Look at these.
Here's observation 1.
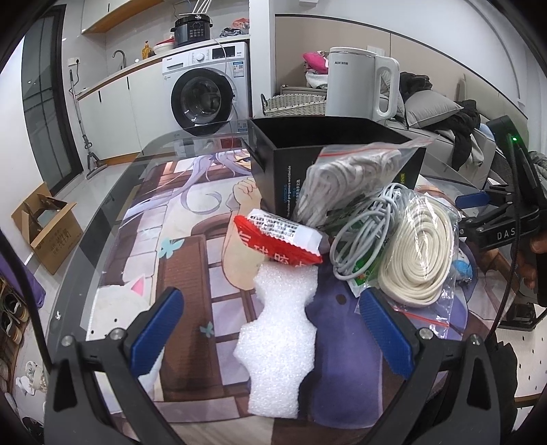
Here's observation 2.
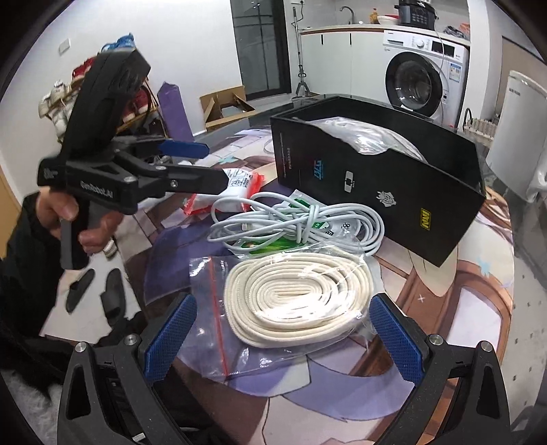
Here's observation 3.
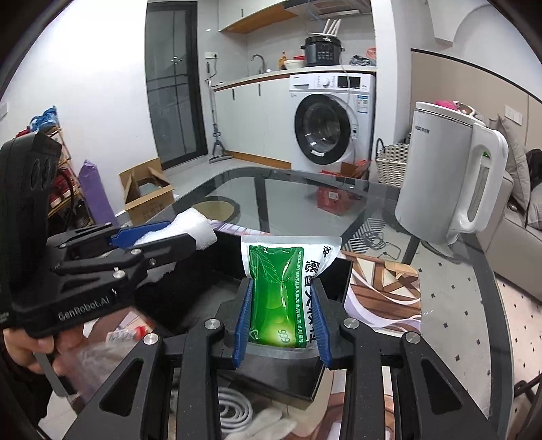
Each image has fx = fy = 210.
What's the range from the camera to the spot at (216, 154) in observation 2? 11.2 in
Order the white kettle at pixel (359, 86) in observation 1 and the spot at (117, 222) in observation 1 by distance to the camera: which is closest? the spot at (117, 222) in observation 1
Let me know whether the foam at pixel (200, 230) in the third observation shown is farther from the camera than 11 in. no
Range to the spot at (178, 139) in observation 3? 75.3 in
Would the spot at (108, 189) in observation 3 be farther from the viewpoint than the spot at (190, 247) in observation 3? yes
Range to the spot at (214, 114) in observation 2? 44.1 in
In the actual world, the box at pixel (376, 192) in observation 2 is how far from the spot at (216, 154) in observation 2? 9.4 in
